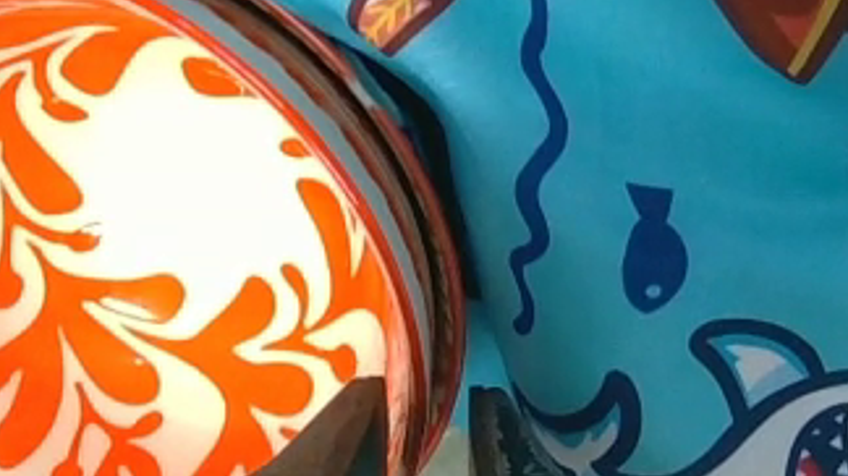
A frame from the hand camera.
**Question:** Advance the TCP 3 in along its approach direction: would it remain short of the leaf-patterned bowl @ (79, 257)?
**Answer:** no

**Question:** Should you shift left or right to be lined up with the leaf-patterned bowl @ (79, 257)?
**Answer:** left

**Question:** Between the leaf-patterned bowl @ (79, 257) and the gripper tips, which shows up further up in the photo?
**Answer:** the leaf-patterned bowl @ (79, 257)

